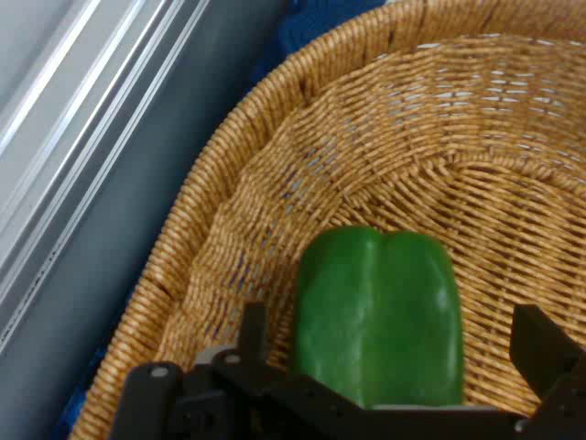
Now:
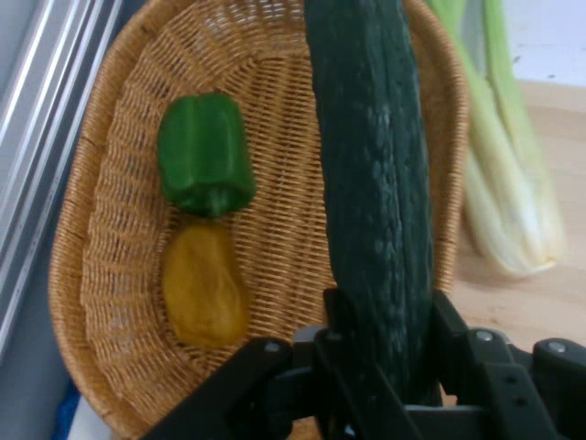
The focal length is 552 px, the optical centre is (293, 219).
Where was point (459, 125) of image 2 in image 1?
out of view
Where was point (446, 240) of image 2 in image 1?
out of view
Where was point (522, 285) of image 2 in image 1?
out of view
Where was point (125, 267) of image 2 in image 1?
out of view
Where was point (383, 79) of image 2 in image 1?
out of view
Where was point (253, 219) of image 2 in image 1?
out of view
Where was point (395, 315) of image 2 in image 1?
out of view
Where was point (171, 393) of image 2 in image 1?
out of view
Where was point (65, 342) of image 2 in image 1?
out of view
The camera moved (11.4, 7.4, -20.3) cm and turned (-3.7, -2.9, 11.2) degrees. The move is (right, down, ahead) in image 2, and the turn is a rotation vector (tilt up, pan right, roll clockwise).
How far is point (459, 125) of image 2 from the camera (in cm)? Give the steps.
In image 1: out of view, so can't triangulate
Depth ~ 35.6 cm
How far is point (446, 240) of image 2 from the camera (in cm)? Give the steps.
In image 1: out of view, so can't triangulate
Depth ~ 34.3 cm
